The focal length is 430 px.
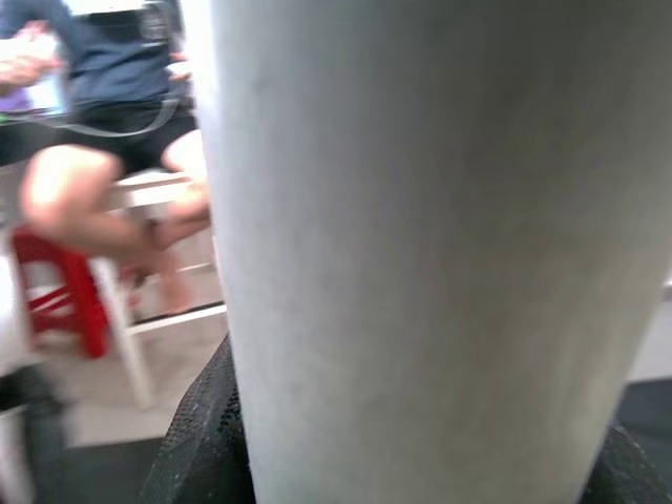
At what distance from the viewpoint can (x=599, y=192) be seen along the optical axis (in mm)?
45

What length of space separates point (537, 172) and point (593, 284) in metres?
0.017

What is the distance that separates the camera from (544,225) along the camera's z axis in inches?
1.79

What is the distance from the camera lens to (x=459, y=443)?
2.25 inches

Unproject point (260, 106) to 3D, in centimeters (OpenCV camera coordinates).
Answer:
(-0.8, -1.6, 4.6)

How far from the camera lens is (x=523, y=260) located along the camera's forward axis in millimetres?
47

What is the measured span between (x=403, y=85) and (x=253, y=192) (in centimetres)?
2.1

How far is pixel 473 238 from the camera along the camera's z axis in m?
0.046

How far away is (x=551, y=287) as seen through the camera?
0.159ft

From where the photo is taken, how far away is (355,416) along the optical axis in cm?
5.7

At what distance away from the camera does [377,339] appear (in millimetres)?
52

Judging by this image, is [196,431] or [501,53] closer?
[501,53]

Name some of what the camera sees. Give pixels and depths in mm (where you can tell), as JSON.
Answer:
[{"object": "red stool", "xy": [63, 305]}, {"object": "seated person", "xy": [116, 137]}, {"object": "leg", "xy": [431, 243], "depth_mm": 46}]

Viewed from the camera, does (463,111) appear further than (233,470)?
No

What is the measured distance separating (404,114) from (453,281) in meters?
0.019

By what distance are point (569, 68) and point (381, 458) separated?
0.052 m

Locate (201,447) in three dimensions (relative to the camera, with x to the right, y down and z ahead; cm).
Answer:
(-1.9, 2.9, 6.1)
